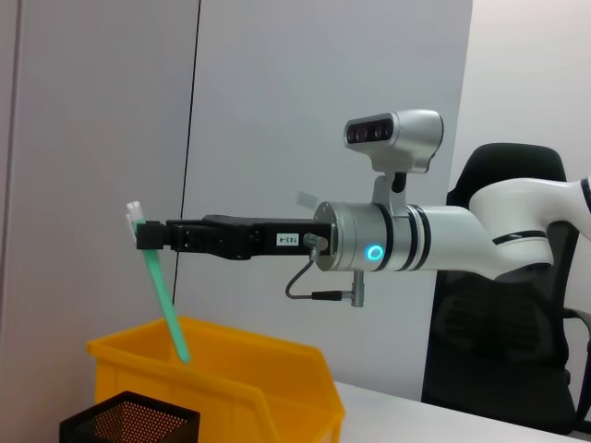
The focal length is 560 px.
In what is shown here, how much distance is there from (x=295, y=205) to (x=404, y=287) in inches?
7.96

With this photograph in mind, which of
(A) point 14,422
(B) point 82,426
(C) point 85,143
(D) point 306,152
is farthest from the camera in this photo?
(D) point 306,152

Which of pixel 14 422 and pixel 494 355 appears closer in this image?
pixel 14 422

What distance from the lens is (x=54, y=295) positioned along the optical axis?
0.569 m

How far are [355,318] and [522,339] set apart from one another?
55.02 inches

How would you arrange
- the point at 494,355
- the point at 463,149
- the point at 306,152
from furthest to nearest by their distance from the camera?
the point at 463,149, the point at 494,355, the point at 306,152

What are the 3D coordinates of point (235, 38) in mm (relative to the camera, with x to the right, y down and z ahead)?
(-79, -277, 842)

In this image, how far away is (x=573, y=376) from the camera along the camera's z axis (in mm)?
2367

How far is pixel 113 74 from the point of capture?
0.629m

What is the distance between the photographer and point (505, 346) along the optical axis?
79.51 inches

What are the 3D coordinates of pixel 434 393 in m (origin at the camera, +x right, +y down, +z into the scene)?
(0.428, 0.501, 1.670)

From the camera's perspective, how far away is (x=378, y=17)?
31.34 inches

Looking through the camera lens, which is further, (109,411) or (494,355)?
(494,355)

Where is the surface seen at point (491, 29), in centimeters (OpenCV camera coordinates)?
(81.6, -78.7, 228.9)

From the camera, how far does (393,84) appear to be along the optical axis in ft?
2.625

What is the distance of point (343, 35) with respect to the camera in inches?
31.85

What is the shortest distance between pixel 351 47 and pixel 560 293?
5.061ft

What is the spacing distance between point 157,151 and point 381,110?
32.1 cm

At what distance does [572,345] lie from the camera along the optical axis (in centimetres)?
236.6

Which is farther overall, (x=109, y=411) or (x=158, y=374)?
(x=158, y=374)

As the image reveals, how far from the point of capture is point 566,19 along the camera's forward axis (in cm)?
222.2

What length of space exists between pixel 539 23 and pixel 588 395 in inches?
56.28

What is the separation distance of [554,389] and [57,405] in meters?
1.644
